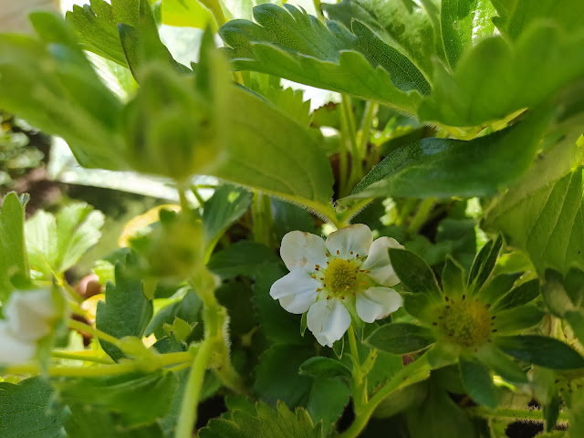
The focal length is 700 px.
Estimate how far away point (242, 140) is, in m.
0.117
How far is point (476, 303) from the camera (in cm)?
14.0
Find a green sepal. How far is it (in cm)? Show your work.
Pixel: (401, 338)
Opposite edges: (365, 339), (434, 338)
Apparent size = √((434 − 365)² + (339 − 338)²) = 69 px
Physical size ≈ 1.3 cm
Distance from the camera = focal length × physical size ÷ apparent size = 700 × 1.3 ÷ 69 = 13.2 cm
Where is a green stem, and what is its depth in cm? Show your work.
Pixel: (108, 370)
Opposite edges: (4, 373), (192, 359)
Apparent size = √((192 − 4)² + (373 − 359)²) = 189 px
Physical size ≈ 3.5 cm
Distance from the camera = focal length × physical size ÷ apparent size = 700 × 3.5 ÷ 189 = 13.0 cm
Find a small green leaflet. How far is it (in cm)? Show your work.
Pixel: (123, 308)
Opposite edges: (114, 359), (130, 255)
Apparent size = √((130 − 114)² + (359 − 255)²) = 105 px
Physical size ≈ 2.7 cm
Distance from the camera = focal length × physical size ÷ apparent size = 700 × 2.7 ÷ 105 = 18.0 cm
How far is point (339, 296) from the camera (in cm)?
15.3
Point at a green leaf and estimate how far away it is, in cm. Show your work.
Pixel: (323, 57)
Opposite edges: (219, 29), (427, 88)
Apparent size = √((427 − 219)² + (88 − 29)²) = 216 px
Physical size ≈ 4.7 cm
Distance from the camera = focal length × physical size ÷ apparent size = 700 × 4.7 ÷ 216 = 15.2 cm
